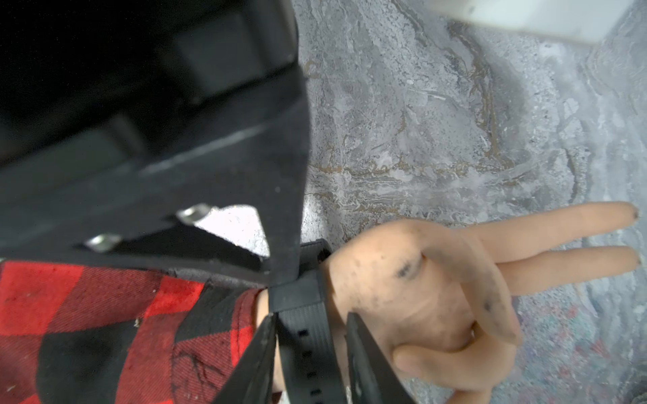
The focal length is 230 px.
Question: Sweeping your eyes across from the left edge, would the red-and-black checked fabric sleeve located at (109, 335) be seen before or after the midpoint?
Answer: Before

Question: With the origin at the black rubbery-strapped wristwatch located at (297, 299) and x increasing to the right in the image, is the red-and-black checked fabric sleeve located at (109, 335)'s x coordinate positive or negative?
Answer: Negative

